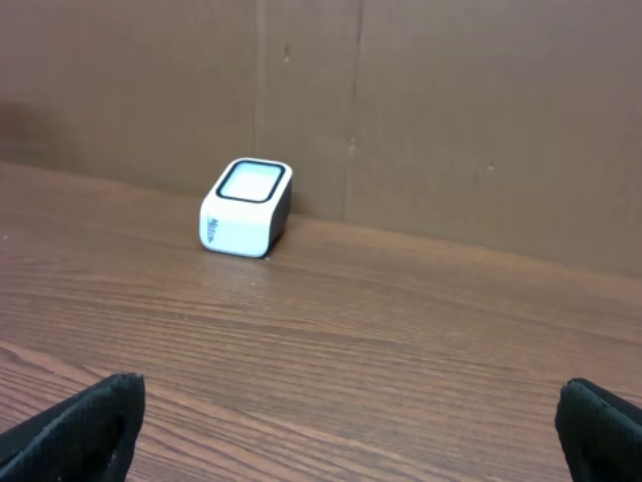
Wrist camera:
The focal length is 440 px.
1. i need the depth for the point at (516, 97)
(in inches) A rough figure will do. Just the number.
20
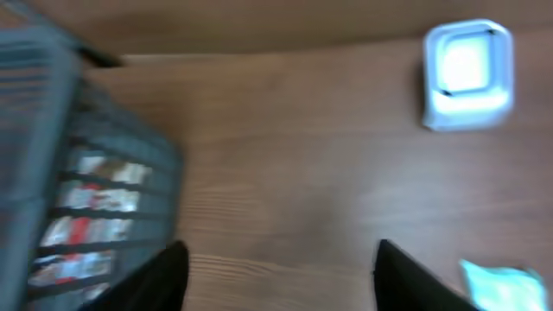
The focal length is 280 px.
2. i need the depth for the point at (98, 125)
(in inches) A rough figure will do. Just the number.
12
